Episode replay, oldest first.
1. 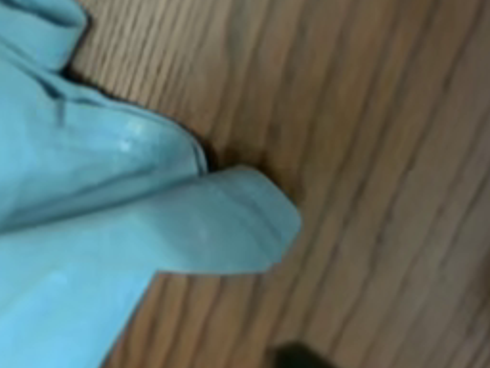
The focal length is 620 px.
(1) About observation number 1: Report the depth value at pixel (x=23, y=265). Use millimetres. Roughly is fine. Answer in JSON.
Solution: {"estimate_mm": 220}
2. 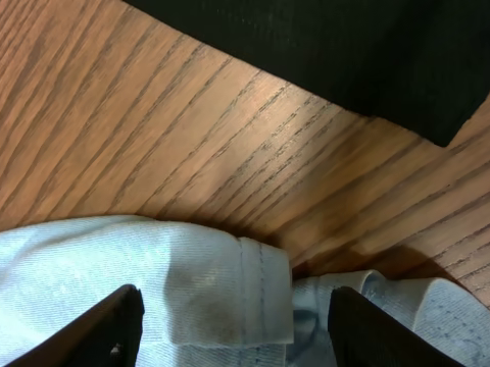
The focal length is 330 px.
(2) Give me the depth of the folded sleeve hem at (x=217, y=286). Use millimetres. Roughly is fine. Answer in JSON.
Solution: {"estimate_mm": 103}
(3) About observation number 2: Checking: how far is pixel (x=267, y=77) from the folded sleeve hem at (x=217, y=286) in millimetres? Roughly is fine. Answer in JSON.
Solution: {"estimate_mm": 71}
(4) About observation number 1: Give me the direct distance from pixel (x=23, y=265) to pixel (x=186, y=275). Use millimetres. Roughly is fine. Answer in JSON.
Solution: {"estimate_mm": 60}
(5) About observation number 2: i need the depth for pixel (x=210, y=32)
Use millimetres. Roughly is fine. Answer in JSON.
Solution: {"estimate_mm": 114}
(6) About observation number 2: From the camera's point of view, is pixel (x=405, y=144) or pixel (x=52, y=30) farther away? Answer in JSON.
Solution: {"estimate": "pixel (x=52, y=30)"}
